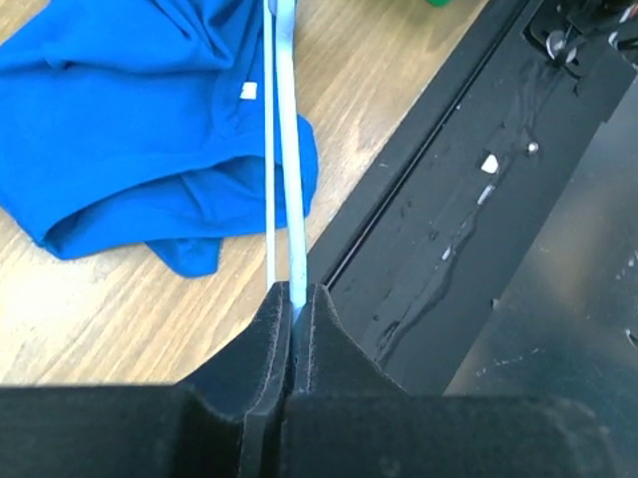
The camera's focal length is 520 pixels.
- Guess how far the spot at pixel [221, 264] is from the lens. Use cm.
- That's 38.1 centimeters.
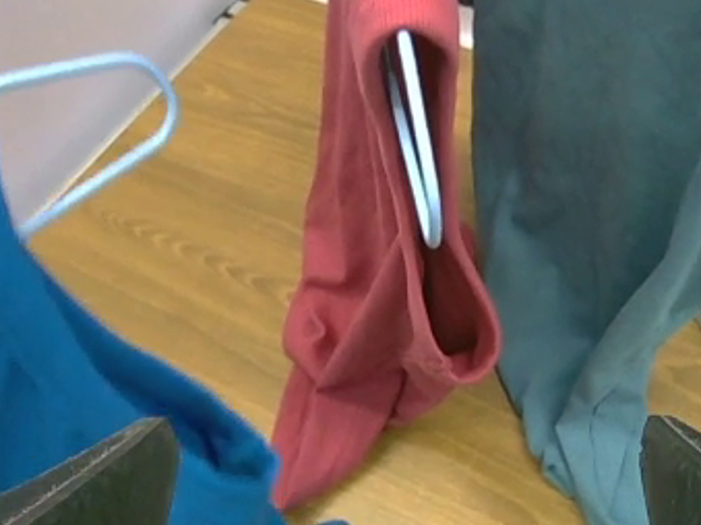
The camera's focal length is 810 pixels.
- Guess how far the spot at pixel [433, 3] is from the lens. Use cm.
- That's 23.8 centimeters.
